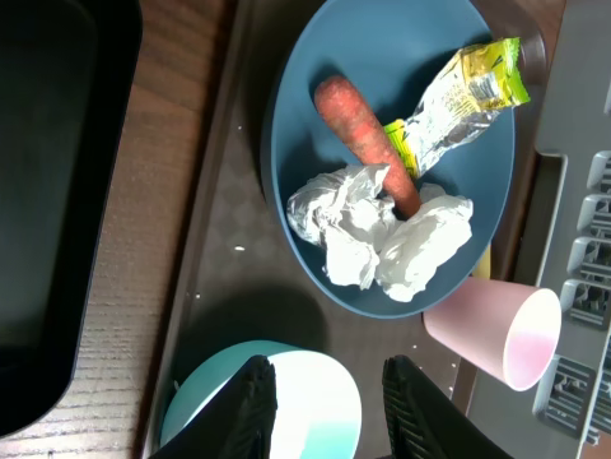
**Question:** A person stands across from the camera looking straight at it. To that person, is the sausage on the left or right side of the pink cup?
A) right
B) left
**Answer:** A

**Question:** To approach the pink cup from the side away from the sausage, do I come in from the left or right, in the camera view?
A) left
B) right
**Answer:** B

